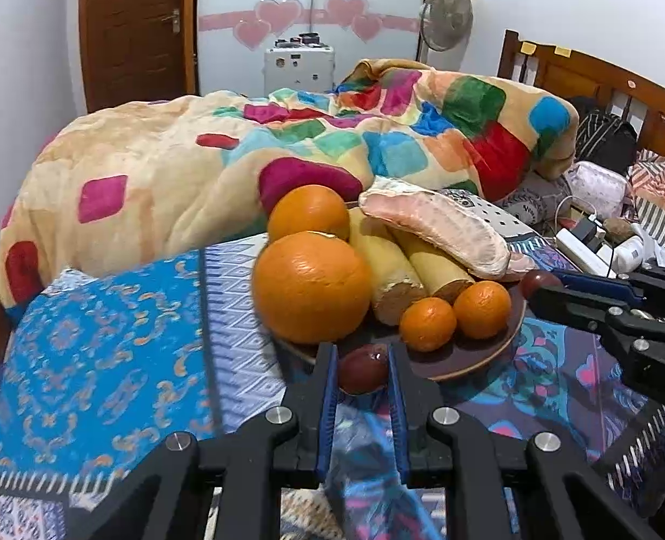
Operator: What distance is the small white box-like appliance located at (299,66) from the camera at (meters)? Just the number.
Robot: 1.434
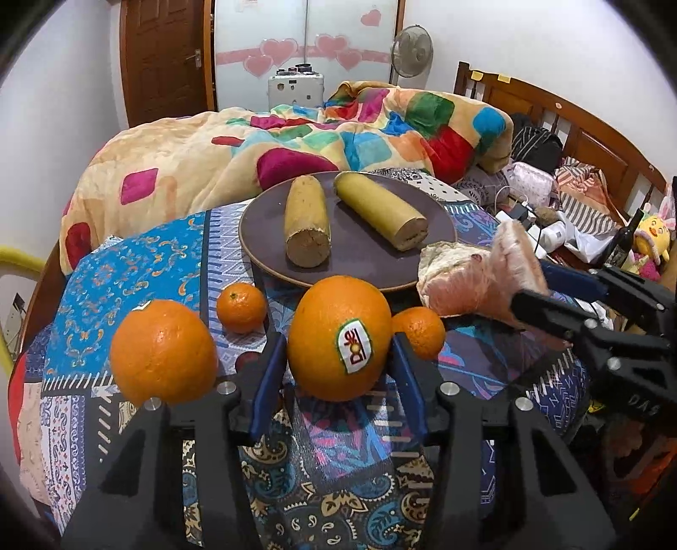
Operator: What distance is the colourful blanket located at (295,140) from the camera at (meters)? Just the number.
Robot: 0.545
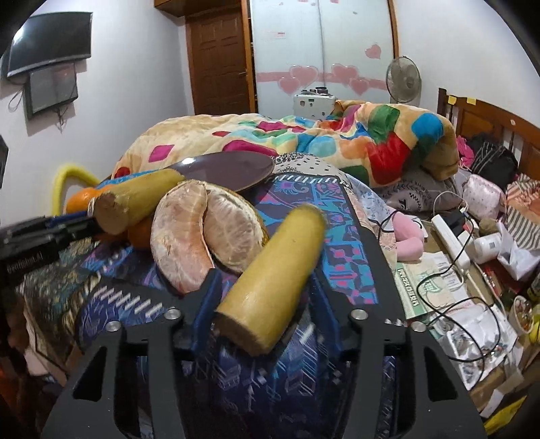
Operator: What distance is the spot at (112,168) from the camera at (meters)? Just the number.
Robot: 1.295
